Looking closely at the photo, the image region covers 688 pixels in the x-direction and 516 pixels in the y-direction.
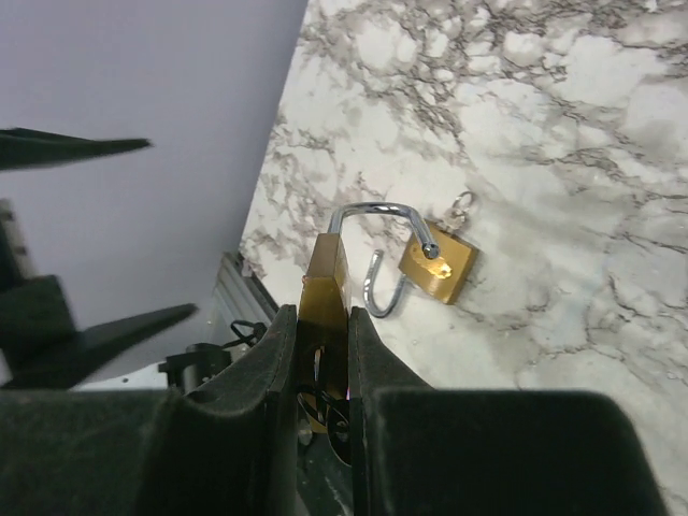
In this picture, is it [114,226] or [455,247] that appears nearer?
[455,247]

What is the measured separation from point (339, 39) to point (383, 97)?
13.6 centimetres

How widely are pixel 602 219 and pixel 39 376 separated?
0.322 meters

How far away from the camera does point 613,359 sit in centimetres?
25.2

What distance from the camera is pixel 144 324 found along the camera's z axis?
23.0 centimetres

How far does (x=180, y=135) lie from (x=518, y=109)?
50.2 centimetres

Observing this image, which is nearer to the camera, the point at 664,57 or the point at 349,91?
the point at 664,57

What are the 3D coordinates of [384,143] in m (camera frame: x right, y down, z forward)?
(0.039, -0.120, 0.436)

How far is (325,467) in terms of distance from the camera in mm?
476

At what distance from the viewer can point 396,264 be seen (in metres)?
0.408

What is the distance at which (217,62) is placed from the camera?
24.14 inches

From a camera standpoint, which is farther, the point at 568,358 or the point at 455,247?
the point at 455,247

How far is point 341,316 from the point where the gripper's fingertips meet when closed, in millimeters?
25

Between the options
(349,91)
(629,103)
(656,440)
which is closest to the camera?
(656,440)

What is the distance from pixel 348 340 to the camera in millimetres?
113

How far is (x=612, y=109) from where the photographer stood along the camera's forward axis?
26.2cm

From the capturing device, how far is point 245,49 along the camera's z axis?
62.4 cm

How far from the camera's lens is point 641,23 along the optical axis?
25.2 centimetres

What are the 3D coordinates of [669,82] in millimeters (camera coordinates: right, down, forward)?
(185, -102, 239)

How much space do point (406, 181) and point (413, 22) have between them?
0.159 meters

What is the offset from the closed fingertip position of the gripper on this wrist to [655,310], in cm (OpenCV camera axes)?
(18.1, 0.9, 8.7)

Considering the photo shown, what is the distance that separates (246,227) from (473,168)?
1.455 feet

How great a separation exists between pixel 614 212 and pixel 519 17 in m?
0.170

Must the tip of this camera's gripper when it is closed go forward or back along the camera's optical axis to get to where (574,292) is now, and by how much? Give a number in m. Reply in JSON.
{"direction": "forward", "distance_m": 0.124}

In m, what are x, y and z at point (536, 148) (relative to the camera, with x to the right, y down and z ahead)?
(0.136, -0.080, 0.301)

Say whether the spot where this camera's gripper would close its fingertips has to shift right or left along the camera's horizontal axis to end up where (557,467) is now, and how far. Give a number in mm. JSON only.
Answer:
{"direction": "right", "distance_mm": 21}

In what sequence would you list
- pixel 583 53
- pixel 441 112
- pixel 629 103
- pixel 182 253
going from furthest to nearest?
pixel 182 253 > pixel 441 112 > pixel 583 53 > pixel 629 103
